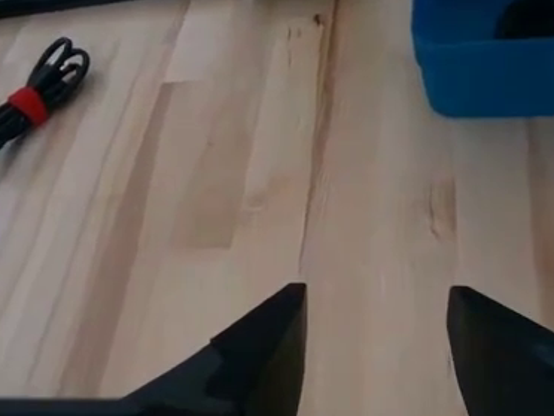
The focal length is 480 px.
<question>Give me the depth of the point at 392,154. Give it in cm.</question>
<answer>I'd say 31.0 cm.</answer>
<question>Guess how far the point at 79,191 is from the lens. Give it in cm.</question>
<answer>It's roughly 37.9 cm from the lens.</answer>
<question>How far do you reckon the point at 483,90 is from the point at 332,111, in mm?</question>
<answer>Roughly 106 mm.</answer>
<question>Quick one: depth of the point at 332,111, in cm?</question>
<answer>That's 34.5 cm.</answer>
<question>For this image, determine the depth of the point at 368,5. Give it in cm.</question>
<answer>The camera is 39.2 cm from the point at 368,5.</answer>
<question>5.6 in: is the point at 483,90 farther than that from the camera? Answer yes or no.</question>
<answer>Yes</answer>
